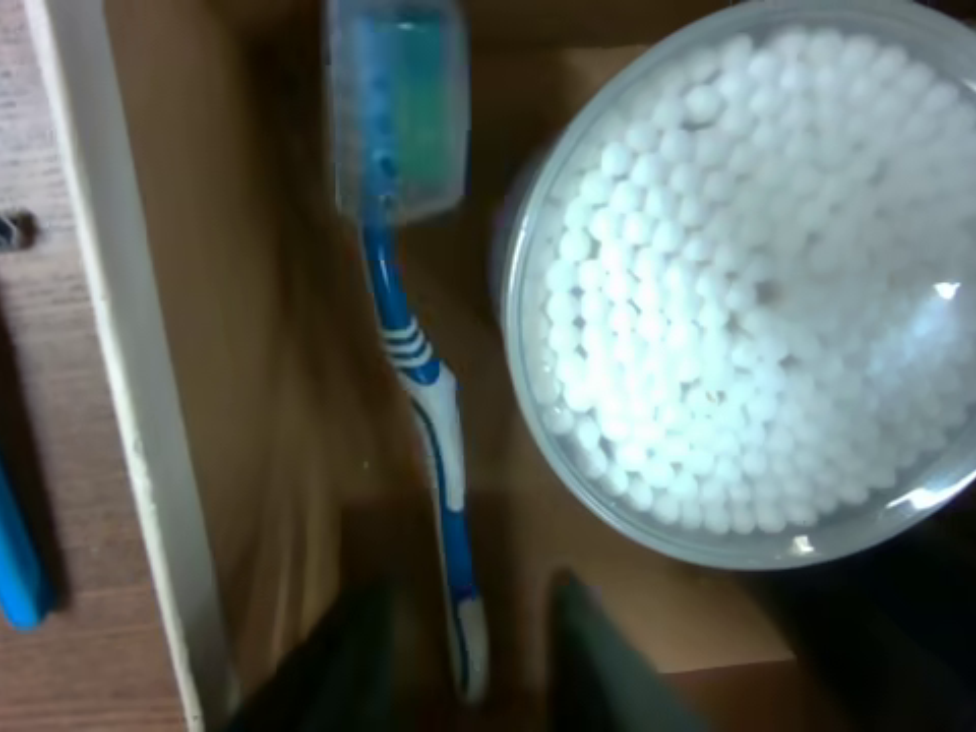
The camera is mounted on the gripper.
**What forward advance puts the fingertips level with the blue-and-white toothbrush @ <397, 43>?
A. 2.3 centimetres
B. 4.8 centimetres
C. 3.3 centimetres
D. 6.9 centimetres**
B

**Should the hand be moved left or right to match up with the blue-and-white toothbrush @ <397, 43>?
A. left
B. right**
A

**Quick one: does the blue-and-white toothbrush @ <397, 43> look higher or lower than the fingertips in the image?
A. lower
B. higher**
B

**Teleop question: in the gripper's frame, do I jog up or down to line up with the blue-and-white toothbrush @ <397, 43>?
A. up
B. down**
A

